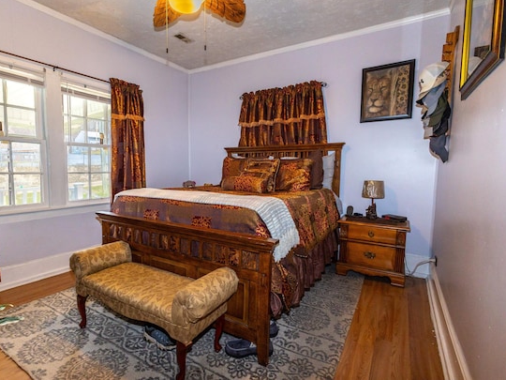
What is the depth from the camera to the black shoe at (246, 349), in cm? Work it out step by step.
Edges: (224, 348), (273, 348)
Real size parallel to the image plane: about 30.4 cm
Size in pixels = 273 - 224 = 49 px
Focal length: about 270 px
Distance from the camera = focal length * real size / size in pixels = 270 * 30.4 / 49 = 167.5 cm
